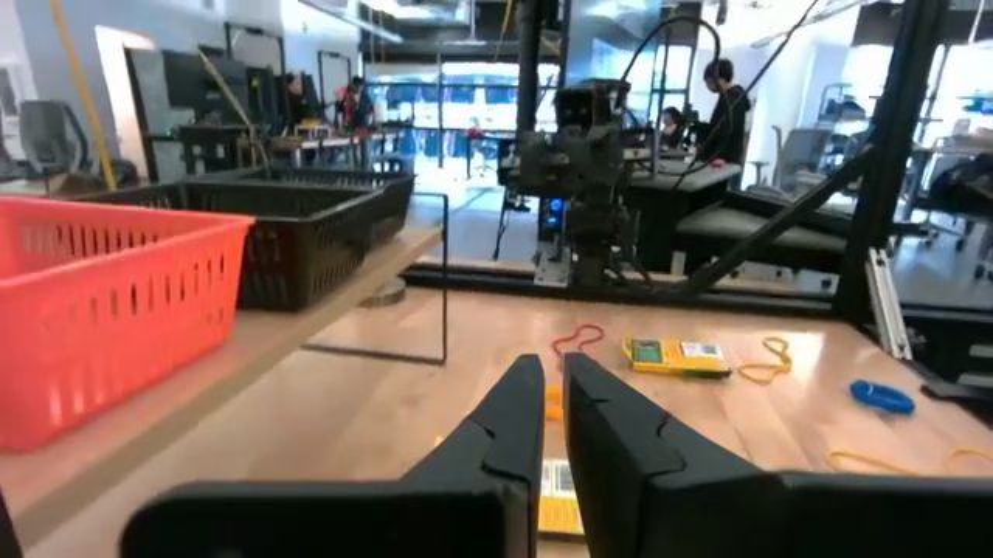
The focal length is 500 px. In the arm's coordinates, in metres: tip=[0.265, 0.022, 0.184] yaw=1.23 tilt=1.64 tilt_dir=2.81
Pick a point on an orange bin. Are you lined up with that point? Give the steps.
Orange bin: at (118, 273)
Spot straight below the gripper: below the image
Gap right in the image ~ -0.134 m
Gap up in the image ~ 0.055 m
Image right, in the arm's axes = (cos(yaw), sin(yaw)) = (cos(1.23), sin(1.23)) = (0.334, 0.942)
Image up, in the arm's axes = (-sin(yaw), cos(yaw)) = (-0.942, 0.334)
Move = gap right * image right + gap up * image up = -0.134 * (0.334, 0.942) + 0.055 * (-0.942, 0.334) = (-0.097, -0.108) m
New position = tip + move = (0.265, 0.022) + (-0.097, -0.108) = (0.168, -0.086) m
Length of the move = sqrt((-0.097)**2 + (-0.108)**2) = 0.145 m
Lined up (within 0.02 m)? 0.145 >= 0.02, so no
